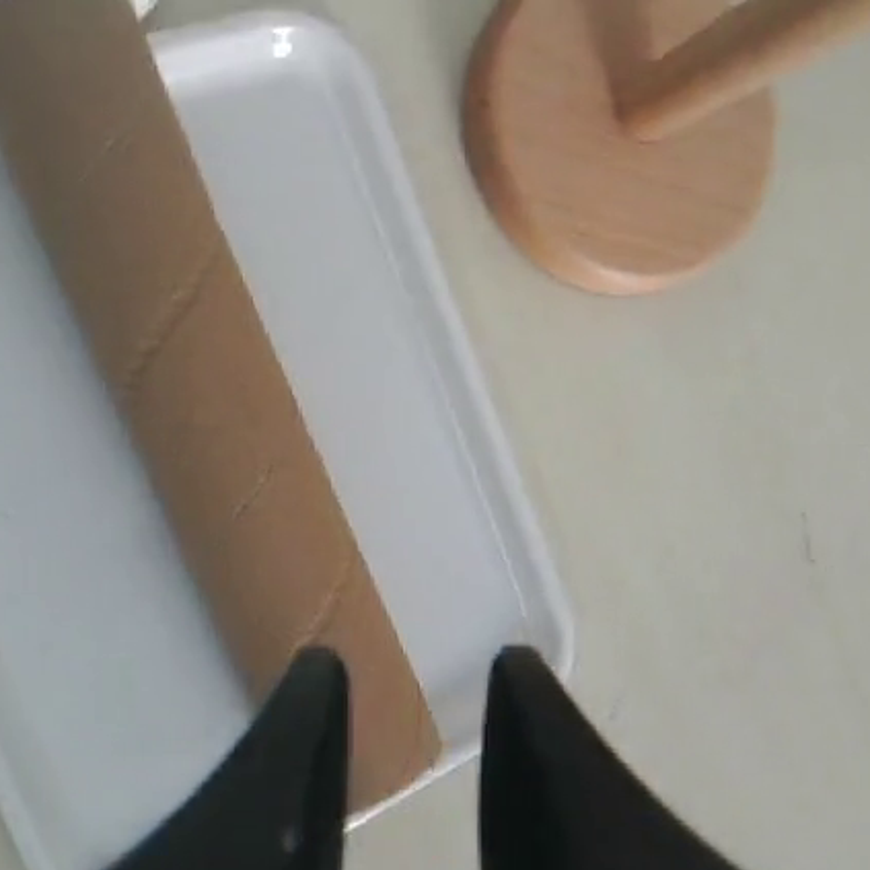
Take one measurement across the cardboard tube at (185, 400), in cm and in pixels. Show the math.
Physical span: about 4.6 cm
Opposite edges: (129, 425), (276, 362)
Apparent span = sqrt((276 - 129)^2 + (425 - 362)^2) = 160 px
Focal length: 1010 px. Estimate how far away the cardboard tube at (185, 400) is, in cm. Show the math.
Depth = focal length * physical span / apparent span = 1010 * 4.6 / 160 = 29.0 cm
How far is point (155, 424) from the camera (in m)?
0.292
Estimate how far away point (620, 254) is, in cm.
37.8
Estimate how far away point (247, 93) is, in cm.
34.6
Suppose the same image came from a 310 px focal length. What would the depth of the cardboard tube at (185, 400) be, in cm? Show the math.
Depth = focal length * physical span / apparent span = 310 * 4.6 / 160 = 8.9 cm
